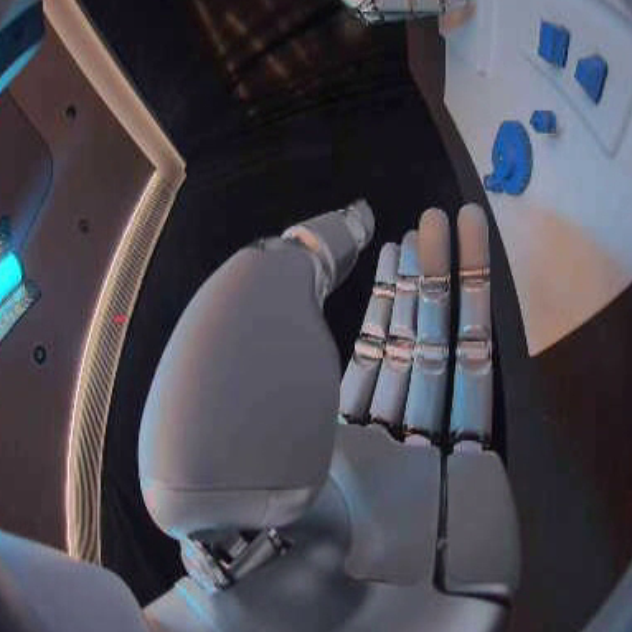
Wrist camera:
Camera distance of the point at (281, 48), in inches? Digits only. 32.4
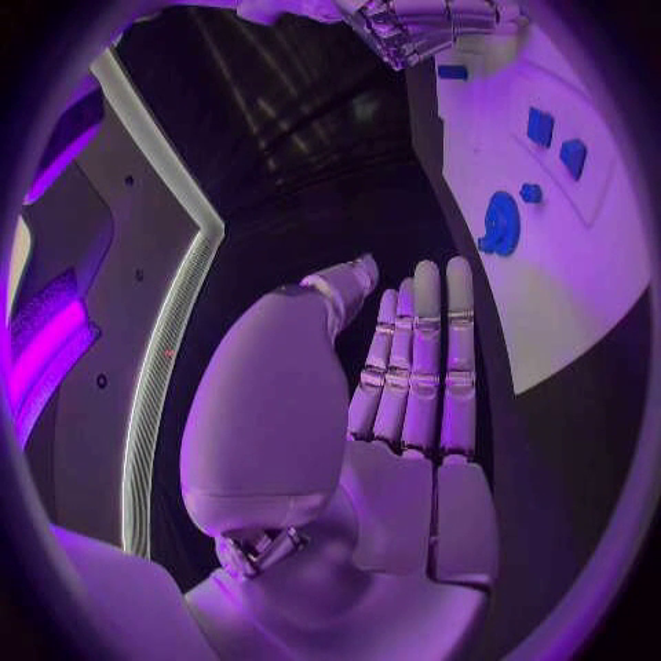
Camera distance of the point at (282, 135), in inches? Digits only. 37.7
